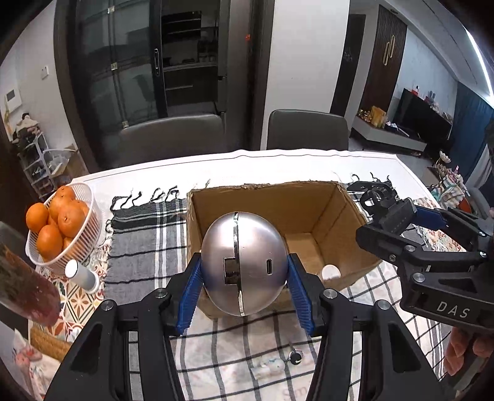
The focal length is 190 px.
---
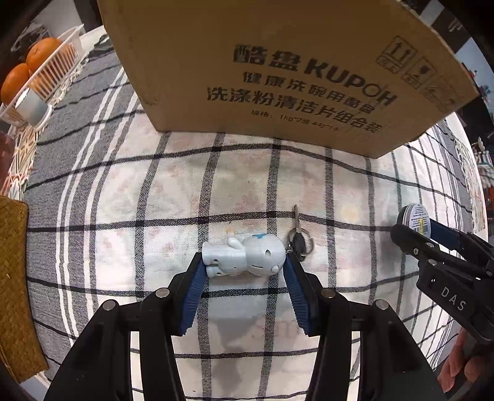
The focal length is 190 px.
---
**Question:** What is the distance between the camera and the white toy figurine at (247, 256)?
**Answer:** Looks like 4.3 inches.

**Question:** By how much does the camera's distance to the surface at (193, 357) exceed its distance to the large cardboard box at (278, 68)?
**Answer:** Estimated 1.5 inches.

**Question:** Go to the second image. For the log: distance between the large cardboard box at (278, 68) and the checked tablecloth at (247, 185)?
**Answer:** That's roughly 3.6 inches.

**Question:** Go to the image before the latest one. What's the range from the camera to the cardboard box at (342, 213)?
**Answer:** It's 10.9 inches away.

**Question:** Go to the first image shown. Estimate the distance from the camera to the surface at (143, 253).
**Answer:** Somewhere near 13.4 inches.

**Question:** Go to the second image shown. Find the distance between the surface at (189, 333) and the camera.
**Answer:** It's about 4.9 inches away.

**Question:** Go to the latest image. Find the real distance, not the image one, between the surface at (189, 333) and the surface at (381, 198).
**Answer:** Looks like 8.7 inches.

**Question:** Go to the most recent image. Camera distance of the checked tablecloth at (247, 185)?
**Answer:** I'd estimate 6.0 inches.

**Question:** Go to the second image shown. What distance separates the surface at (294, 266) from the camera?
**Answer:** Its depth is about 4.0 inches.

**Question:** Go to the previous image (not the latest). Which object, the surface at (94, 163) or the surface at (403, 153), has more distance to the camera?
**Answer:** My answer is the surface at (403, 153).

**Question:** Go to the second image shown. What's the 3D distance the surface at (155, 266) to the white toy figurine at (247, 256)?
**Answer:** Around 3.0 inches, point to point.

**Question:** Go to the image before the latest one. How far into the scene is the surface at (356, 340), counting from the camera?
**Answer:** Maybe 9.5 inches.

